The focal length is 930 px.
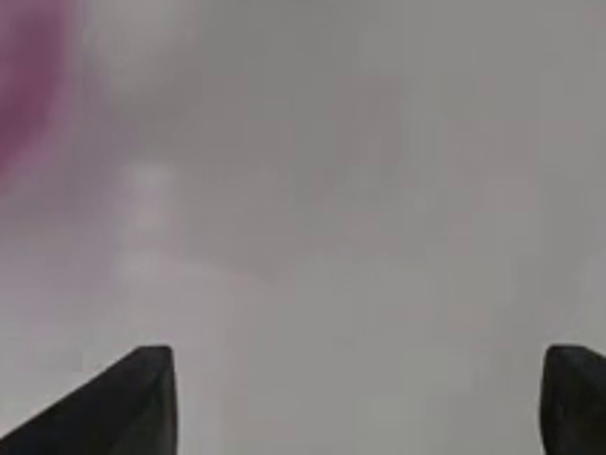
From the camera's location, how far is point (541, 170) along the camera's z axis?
19.3 cm

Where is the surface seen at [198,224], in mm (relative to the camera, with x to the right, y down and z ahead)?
(-21, -1, 184)

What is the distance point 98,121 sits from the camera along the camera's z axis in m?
0.196

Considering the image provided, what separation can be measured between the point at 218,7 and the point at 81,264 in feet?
0.233

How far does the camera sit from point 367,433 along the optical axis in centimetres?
16.4

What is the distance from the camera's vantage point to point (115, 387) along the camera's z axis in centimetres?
9.2

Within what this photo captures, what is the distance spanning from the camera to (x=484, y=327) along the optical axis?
0.175 m

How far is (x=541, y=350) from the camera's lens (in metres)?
0.173

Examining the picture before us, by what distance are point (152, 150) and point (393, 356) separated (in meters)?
0.066

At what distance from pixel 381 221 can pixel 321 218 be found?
0.012 metres

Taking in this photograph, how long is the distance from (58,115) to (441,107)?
8.2 centimetres

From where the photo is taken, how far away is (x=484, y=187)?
19.0 cm

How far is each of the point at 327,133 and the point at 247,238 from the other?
0.030 m

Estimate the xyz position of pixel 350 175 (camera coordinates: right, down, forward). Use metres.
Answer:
(0.009, -0.011, 0.191)

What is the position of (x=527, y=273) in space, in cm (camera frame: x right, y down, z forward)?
(4.3, 0.9, 18.1)

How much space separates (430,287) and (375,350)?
0.056 ft

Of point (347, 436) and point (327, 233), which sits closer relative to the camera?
point (347, 436)

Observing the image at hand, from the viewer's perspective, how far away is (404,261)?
18.1cm

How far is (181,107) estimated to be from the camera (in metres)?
0.198
